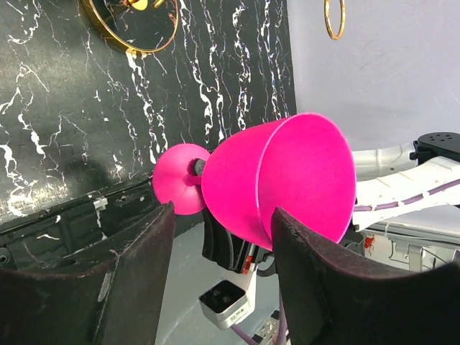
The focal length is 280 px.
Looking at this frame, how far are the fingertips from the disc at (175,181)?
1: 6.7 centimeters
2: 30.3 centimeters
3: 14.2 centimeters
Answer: 3
